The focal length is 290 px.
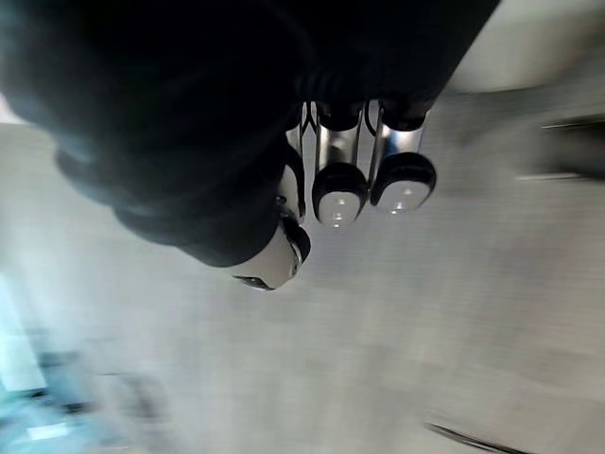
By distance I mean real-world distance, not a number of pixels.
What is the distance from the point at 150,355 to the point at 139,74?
1135mm

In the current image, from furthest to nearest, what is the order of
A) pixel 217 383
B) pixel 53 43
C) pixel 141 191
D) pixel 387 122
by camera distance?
pixel 217 383 > pixel 387 122 > pixel 141 191 > pixel 53 43

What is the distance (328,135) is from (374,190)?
3.3cm

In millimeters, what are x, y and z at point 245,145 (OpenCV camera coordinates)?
(-13, -24, 73)

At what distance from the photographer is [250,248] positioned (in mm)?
106

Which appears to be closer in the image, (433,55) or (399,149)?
(433,55)

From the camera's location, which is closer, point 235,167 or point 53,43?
point 53,43

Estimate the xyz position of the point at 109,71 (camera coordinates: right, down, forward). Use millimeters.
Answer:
(-33, -30, 51)

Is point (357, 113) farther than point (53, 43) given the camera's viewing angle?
Yes

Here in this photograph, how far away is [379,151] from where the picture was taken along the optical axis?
120mm

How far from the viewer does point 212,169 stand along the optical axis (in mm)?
72

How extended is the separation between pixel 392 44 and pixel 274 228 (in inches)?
2.66

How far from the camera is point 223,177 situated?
77 mm

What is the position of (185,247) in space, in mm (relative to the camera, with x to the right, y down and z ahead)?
(-37, 3, 97)

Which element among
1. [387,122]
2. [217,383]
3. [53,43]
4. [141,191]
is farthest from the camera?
[217,383]

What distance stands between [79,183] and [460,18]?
0.098m

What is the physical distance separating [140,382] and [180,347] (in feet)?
1.334

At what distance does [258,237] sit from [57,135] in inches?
2.43

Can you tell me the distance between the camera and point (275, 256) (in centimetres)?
12.2

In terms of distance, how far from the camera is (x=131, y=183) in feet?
0.228

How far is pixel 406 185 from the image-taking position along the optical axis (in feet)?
0.387

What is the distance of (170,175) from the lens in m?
0.070

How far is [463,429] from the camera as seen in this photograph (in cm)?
54.9
